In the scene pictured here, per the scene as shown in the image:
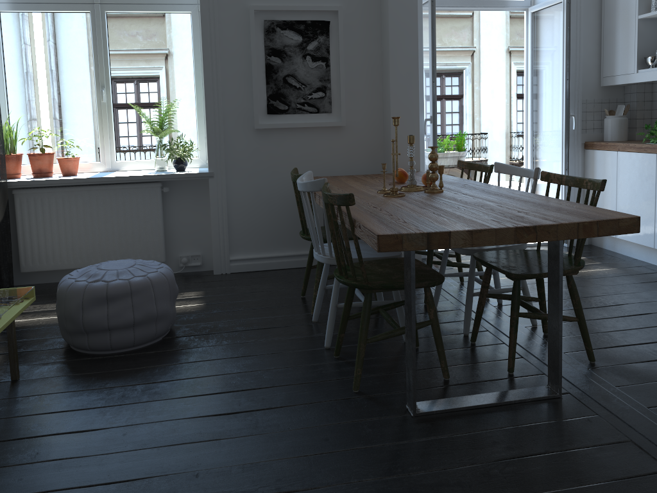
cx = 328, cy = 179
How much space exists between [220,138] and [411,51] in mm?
1543

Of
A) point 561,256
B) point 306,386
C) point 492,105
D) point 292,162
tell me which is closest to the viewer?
point 561,256

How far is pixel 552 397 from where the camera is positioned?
2.21 metres

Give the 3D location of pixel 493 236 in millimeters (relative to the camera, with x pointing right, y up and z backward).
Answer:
(584, -203, -1997)

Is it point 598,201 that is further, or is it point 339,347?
point 598,201

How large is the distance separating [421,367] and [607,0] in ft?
11.6

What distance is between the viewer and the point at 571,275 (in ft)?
8.22

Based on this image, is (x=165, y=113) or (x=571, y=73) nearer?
(x=165, y=113)

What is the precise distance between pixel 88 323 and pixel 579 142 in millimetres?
3911

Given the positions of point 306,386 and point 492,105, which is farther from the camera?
point 492,105

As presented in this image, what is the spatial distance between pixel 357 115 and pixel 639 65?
7.10 feet

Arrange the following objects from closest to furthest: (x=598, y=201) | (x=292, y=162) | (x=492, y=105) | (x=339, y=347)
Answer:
(x=339, y=347) → (x=292, y=162) → (x=598, y=201) → (x=492, y=105)

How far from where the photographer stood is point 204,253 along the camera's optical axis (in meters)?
4.33

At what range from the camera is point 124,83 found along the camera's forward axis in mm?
4458

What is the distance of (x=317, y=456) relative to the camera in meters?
1.88

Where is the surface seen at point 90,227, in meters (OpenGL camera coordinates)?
(-1.72, -0.35, -4.07)

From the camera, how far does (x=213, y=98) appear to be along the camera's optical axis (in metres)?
4.10

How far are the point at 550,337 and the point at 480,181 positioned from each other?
146 cm

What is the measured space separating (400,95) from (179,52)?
70.8 inches

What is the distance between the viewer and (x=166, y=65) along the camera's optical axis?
4505mm

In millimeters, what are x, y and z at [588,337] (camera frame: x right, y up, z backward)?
(1152, -705, -2508)

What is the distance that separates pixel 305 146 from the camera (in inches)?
169

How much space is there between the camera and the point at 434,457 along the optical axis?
1.85 m
